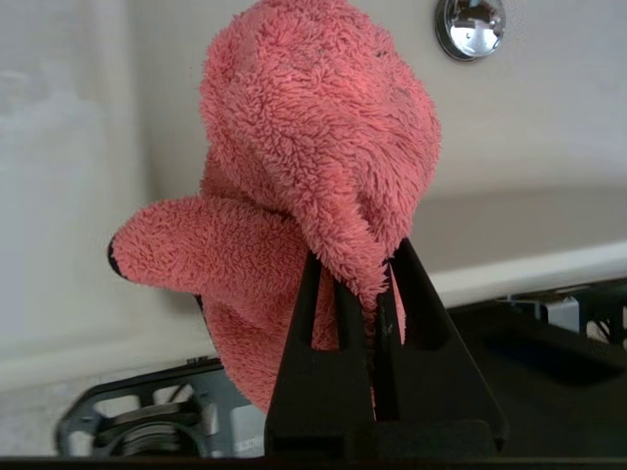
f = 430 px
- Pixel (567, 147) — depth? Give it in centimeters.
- 44.0 cm or so.
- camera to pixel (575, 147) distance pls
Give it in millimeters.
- About 441 mm.
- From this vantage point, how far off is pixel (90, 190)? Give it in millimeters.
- Close to 223 mm.
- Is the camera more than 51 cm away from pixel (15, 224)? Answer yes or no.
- No.
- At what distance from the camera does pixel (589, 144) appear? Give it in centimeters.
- The camera is 44.4 cm from pixel (589, 144).
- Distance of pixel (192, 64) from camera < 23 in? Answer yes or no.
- Yes.
